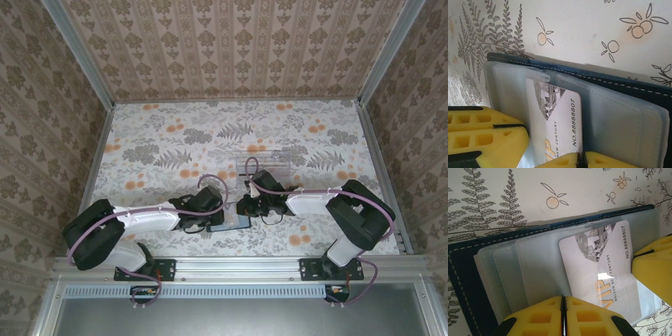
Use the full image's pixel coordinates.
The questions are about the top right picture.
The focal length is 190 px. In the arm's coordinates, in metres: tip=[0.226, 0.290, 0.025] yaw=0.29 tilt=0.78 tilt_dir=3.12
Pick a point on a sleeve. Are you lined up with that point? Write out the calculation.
Sleeve: at (621, 123)
Spot straight below the gripper: (599, 149)
Gap right in the image ≈ 0.019 m
Gap up in the image ≈ 0.024 m
Image right, in the arm's axes = (cos(yaw), sin(yaw)) = (cos(0.29), sin(0.29)) = (0.958, 0.286)
Image up, in the arm's axes = (-sin(yaw), cos(yaw)) = (-0.286, 0.958)
Move = gap right * image right + gap up * image up = 0.019 * (0.958, 0.286) + 0.024 * (-0.286, 0.958) = (0.011, 0.028) m
New position = tip + move = (0.226, 0.290) + (0.011, 0.028) = (0.237, 0.318) m
Length of the move = sqrt(0.011^2 + 0.028^2) = 0.030 m
Lined up (within 0.02 m)? 0.030 >= 0.02, so no
